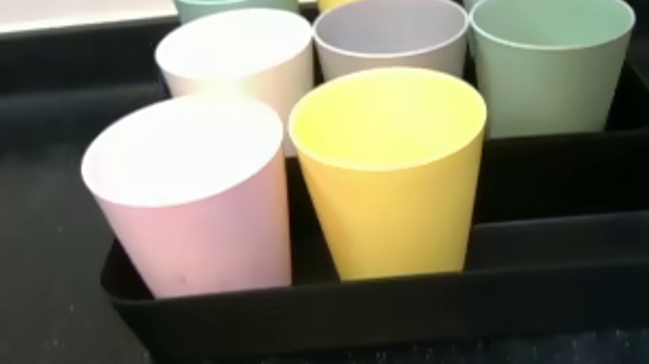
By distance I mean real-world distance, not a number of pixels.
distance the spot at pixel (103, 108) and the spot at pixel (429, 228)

Around 30.5 cm

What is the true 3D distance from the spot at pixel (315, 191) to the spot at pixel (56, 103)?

Around 30.1 cm

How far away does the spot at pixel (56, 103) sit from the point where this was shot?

Around 49.8 cm

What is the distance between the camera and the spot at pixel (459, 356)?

Around 27.6 cm

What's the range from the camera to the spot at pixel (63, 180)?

Around 42.0 cm

